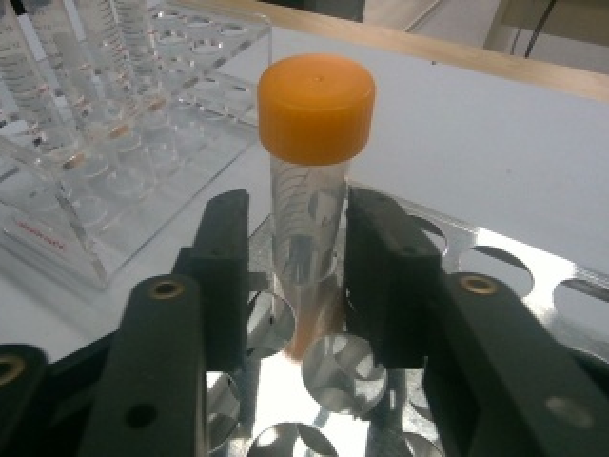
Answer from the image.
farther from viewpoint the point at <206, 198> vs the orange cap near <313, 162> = point at <206, 198>
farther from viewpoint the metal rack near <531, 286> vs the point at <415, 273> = metal rack near <531, 286>
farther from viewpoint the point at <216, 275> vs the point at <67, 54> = point at <67, 54>
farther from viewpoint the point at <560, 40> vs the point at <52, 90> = point at <560, 40>
